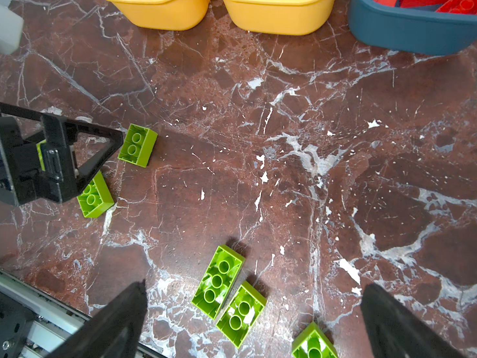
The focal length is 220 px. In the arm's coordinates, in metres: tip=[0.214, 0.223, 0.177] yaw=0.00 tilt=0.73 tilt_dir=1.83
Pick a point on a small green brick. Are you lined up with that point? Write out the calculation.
Small green brick: pixel (136, 149)
Spot straight below the gripper: (281, 249)
Gap right in the image ≈ -0.185 m
Gap up in the image ≈ 0.119 m
Image right, in the arm's axes = (cos(yaw), sin(yaw)) = (cos(0.00), sin(0.00)) = (1.000, 0.000)
Image up, in the arm's axes = (-sin(yaw), cos(yaw)) = (0.000, 1.000)
Move = gap right · image right + gap up · image up = -0.185 · (1.000, 0.000) + 0.119 · (0.000, 1.000) = (-0.185, 0.119) m
Target = tip + move = (0.214, 0.223) + (-0.185, 0.119) = (0.029, 0.342) m
Length of the move = √((-0.185)² + 0.119²) = 0.220 m
Lined up (within 0.02 m)? 0.220 ≥ 0.02, so no
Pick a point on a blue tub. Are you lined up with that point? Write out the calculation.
Blue tub: pixel (422, 31)
Spot straight below the gripper: (281, 249)
Gap right in the image ≈ 0.156 m
Gap up in the image ≈ 0.206 m
Image right, in the arm's axes = (cos(yaw), sin(yaw)) = (cos(0.00), sin(0.00)) = (1.000, 0.000)
Image up, in the arm's axes = (-sin(yaw), cos(yaw)) = (0.000, 1.000)
Move = gap right · image right + gap up · image up = 0.156 · (1.000, 0.000) + 0.206 · (0.000, 1.000) = (0.156, 0.206) m
Target = tip + move = (0.214, 0.223) + (0.156, 0.206) = (0.370, 0.429) m
Length of the move = √(0.156² + 0.206²) = 0.258 m
Lined up (within 0.02 m)? 0.258 ≥ 0.02, so no
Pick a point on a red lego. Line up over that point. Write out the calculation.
Red lego: pixel (470, 2)
Spot straight below the gripper: (281, 249)
Gap right in the image ≈ 0.219 m
Gap up in the image ≈ 0.248 m
Image right, in the arm's axes = (cos(yaw), sin(yaw)) = (cos(0.00), sin(0.00)) = (1.000, 0.000)
Image up, in the arm's axes = (-sin(yaw), cos(yaw)) = (0.000, 1.000)
Move = gap right · image right + gap up · image up = 0.219 · (1.000, 0.000) + 0.248 · (0.000, 1.000) = (0.219, 0.248) m
Target = tip + move = (0.214, 0.223) + (0.219, 0.248) = (0.433, 0.471) m
Length of the move = √(0.219² + 0.248²) = 0.331 m
Lined up before moving (within 0.02 m)? 0.331 ≥ 0.02, so no
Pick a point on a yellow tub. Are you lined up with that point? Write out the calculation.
Yellow tub: pixel (162, 0)
Spot straight below the gripper: (281, 249)
Gap right in the image ≈ -0.131 m
Gap up in the image ≈ 0.283 m
Image right, in the arm's axes = (cos(yaw), sin(yaw)) = (cos(0.00), sin(0.00)) = (1.000, 0.000)
Image up, in the arm's axes = (-sin(yaw), cos(yaw)) = (0.000, 1.000)
Move = gap right · image right + gap up · image up = -0.131 · (1.000, 0.000) + 0.283 · (0.000, 1.000) = (-0.131, 0.283) m
Target = tip + move = (0.214, 0.223) + (-0.131, 0.283) = (0.083, 0.506) m
Length of the move = √((-0.131)² + 0.283²) = 0.312 m
Lined up (within 0.02 m)? 0.312 ≥ 0.02, so no
